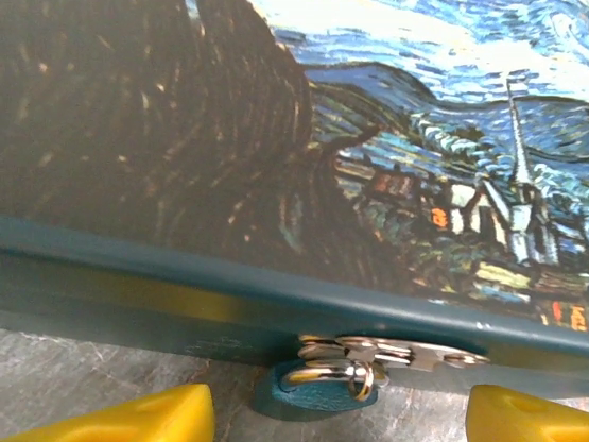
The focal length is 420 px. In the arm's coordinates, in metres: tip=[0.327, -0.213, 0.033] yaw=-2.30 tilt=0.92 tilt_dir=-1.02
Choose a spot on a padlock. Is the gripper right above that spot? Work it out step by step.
Padlock: pixel (316, 385)
Where the gripper would land: (339, 404)
Offset right in the picture ~ -0.009 m
Offset up in the picture ~ 0.003 m
Picture right, in the arm's axes = (cos(yaw), sin(yaw)) = (cos(-2.30), sin(-2.30)) = (-0.666, -0.746)
Picture up, in the arm's axes = (-sin(yaw), cos(yaw)) = (0.746, -0.666)
Move = offset right * picture right + offset up * picture up = -0.009 * (-0.666, -0.746) + 0.003 * (0.746, -0.666) = (0.008, 0.005) m
New position = tip + move = (0.327, -0.213) + (0.008, 0.005) = (0.335, -0.208) m
Distance to move = sqrt(0.008**2 + 0.005**2) = 0.009 m
Lined up (within 0.02 m)? 0.009 < 0.02, so yes
